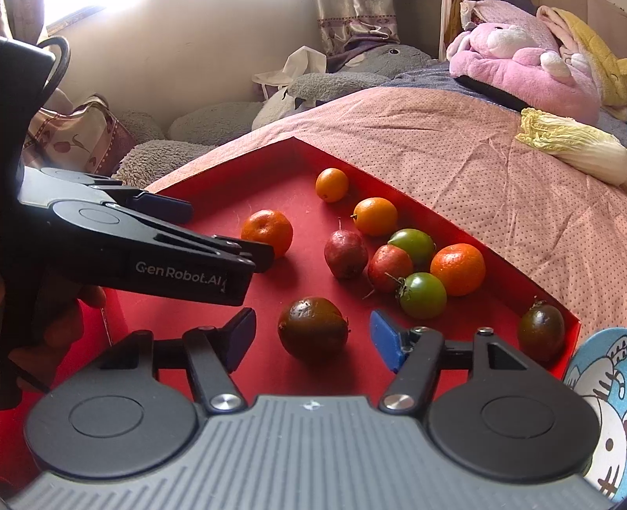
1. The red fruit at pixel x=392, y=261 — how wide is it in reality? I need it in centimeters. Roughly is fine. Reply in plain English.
From the image, the width of the red fruit at pixel x=392, y=261 is estimated at 3cm.
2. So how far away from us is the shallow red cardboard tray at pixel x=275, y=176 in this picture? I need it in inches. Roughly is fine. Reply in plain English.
From the viewpoint of this photo, the shallow red cardboard tray at pixel x=275, y=176 is 12in away.
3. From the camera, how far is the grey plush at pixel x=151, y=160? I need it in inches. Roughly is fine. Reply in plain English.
The grey plush at pixel x=151, y=160 is at a depth of 26in.
